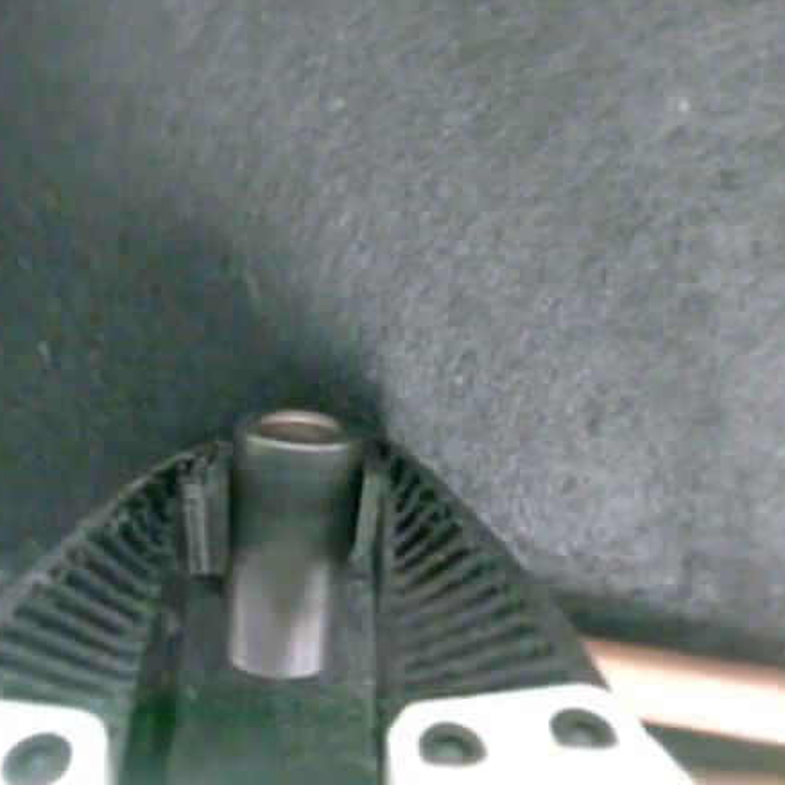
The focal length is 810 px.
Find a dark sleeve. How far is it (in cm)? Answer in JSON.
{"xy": [287, 594], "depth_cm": 12.3}
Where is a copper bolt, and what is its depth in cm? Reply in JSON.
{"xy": [721, 687], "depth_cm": 13.8}
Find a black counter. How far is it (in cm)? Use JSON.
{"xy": [77, 140], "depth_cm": 13.8}
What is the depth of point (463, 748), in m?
0.077
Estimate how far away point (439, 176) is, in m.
0.131
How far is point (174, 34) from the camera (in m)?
0.131
